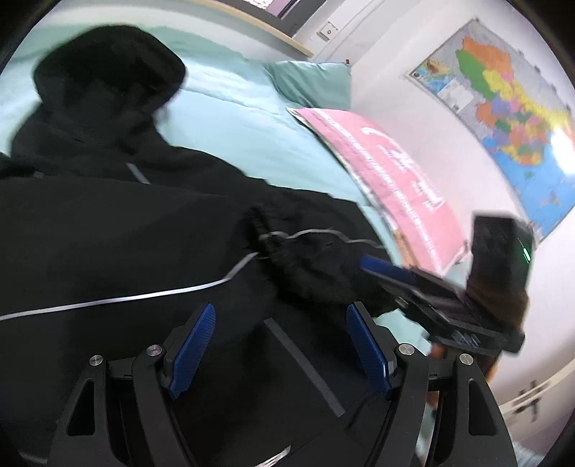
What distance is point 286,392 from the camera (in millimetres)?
162

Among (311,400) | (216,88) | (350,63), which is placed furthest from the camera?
(350,63)

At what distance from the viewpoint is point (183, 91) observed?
1.162 feet

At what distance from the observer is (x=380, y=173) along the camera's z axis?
57.9 cm

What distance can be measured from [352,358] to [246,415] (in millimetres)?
134

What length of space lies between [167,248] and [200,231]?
0.118 ft

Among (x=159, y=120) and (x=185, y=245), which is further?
(x=159, y=120)

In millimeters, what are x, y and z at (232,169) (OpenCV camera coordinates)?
(-69, -100, 281)

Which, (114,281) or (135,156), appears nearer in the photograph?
(114,281)

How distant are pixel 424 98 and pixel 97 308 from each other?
3.873ft

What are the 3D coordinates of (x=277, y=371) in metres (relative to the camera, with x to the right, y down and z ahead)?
(-0.006, 0.110, 0.171)

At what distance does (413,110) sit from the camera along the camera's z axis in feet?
2.427

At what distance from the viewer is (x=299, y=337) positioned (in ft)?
0.674

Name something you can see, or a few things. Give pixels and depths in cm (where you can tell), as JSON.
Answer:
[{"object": "mint pillow", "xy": [309, 83], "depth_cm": 64.8}, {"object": "map", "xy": [503, 119]}, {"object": "pink quilt", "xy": [388, 180], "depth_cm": 57.3}]

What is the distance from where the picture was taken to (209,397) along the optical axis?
0.132 metres

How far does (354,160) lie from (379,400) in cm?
59.2

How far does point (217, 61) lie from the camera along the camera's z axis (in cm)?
49.9

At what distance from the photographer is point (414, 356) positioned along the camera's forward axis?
65mm
